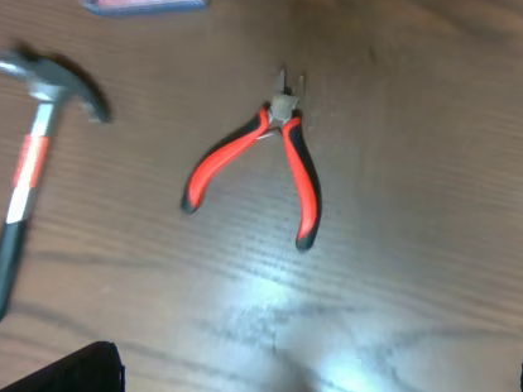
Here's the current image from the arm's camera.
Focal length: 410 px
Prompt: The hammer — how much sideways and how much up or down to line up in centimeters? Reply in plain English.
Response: 15.9 centimeters to the left and 4.3 centimeters up.

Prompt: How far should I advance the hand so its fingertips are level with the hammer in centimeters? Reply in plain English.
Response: I'd say 18.4 centimeters.

